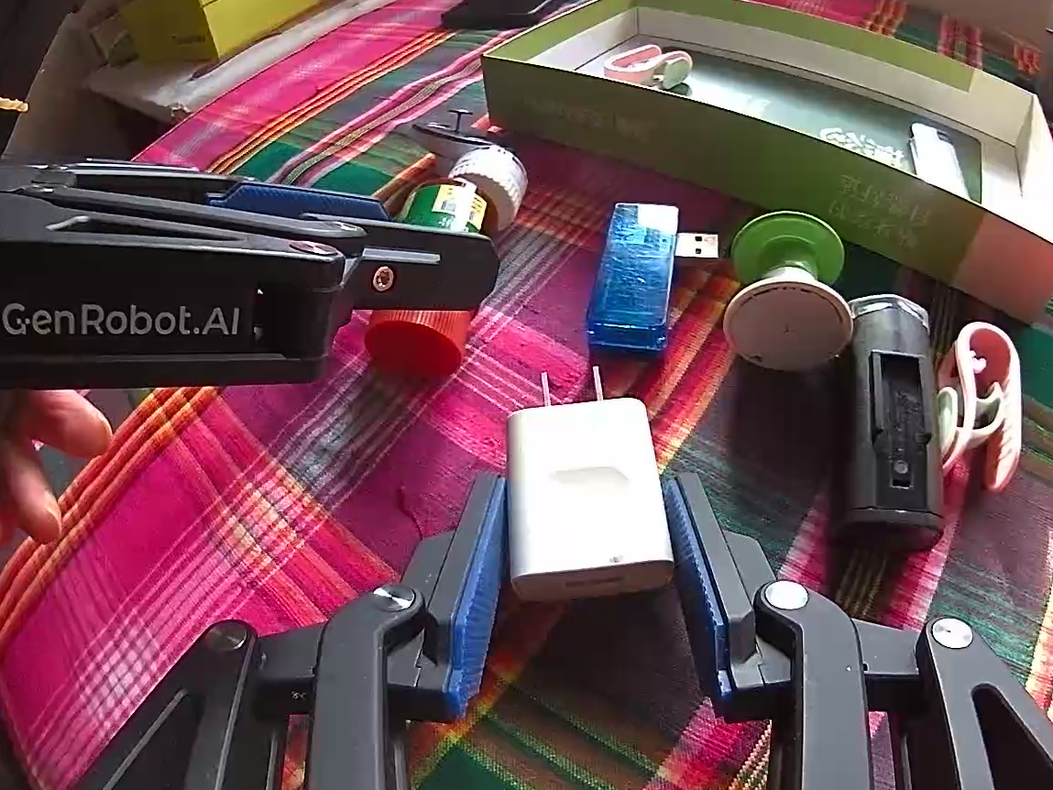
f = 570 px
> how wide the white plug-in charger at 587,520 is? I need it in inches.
1.2 inches
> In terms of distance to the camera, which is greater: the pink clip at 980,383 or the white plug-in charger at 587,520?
the pink clip
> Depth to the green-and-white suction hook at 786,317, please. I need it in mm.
136 millimetres
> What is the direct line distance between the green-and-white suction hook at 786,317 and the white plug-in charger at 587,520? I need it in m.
0.071 metres
